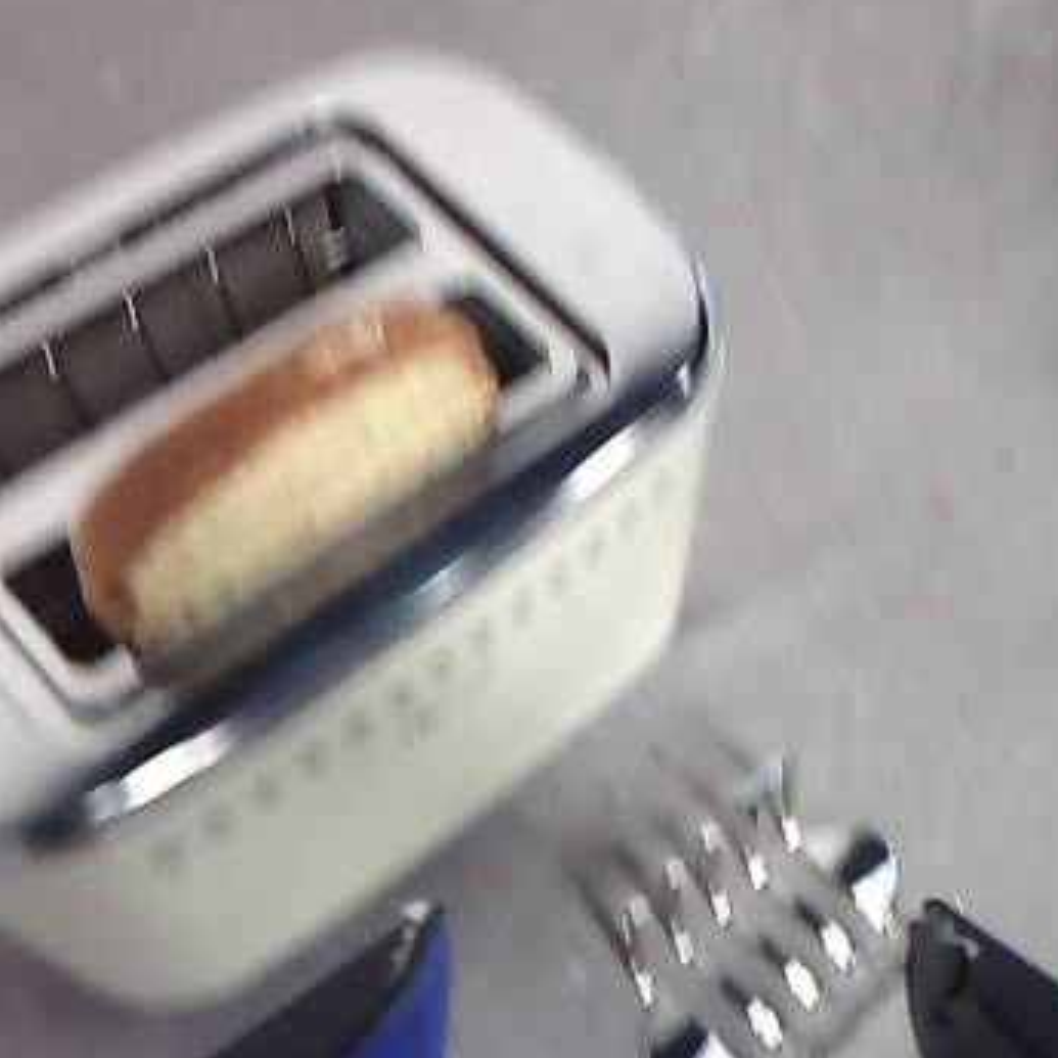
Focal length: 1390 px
What's the span of the bread along its longest direction (cm)?
=> 10.7
How far away from the viewer does the bread sit (cm)?
=> 30.8
What's the camera's distance to the rack (cm)?
=> 49.1
